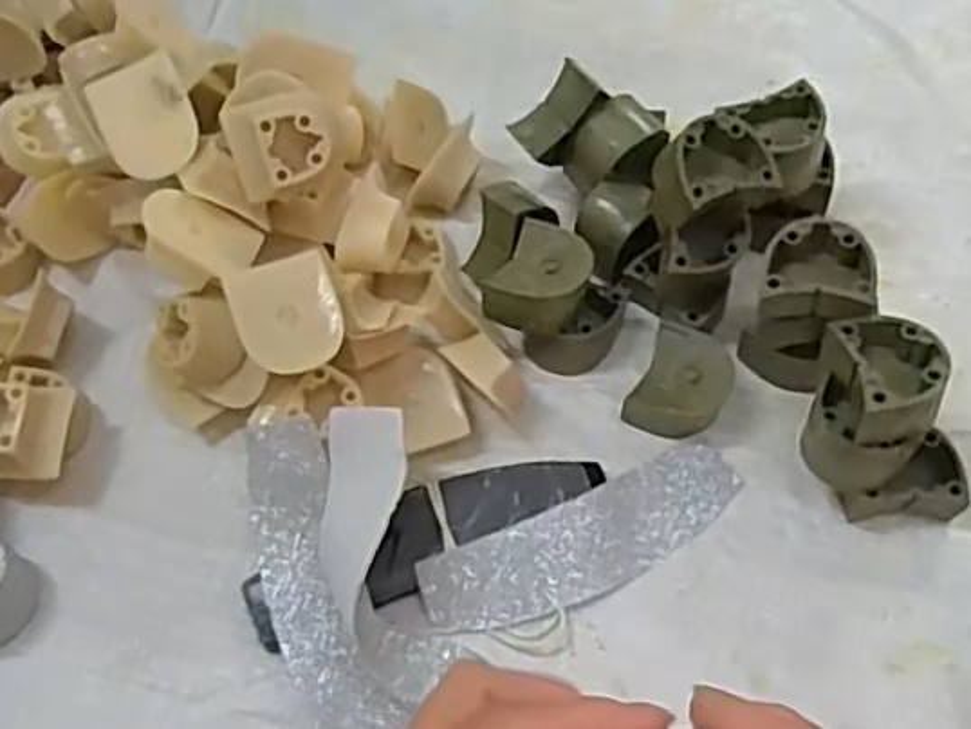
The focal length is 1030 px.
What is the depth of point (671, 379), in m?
0.455
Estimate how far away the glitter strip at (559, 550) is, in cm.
43.9
